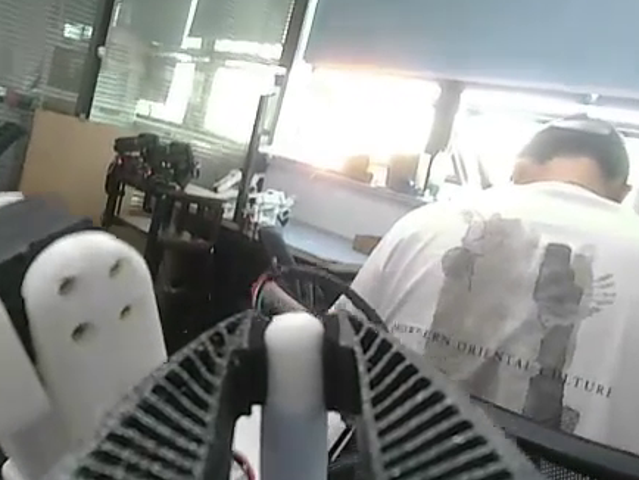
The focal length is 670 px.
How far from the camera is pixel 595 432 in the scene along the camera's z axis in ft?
2.49

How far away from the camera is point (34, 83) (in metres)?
2.61

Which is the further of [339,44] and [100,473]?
[339,44]

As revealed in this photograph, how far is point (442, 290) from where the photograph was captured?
83.9cm

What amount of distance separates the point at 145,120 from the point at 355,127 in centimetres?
88.7

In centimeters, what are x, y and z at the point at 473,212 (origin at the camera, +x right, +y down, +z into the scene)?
(20.2, -3.6, 87.0)

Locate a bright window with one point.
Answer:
(367, 106)

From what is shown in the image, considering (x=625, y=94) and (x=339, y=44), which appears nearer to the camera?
(x=625, y=94)

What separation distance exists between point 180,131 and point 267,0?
71.8cm

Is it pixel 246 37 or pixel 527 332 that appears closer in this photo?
pixel 527 332

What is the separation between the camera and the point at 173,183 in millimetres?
2435

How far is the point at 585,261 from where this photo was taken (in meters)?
0.79

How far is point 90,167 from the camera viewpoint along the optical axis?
8.318ft

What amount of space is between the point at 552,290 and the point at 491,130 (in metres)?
1.66

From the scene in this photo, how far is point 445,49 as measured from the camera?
97.17 inches

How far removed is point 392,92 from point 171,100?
0.95m

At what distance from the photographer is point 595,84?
2.08m

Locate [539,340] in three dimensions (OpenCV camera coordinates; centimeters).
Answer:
(26.1, 12.0, 78.6)
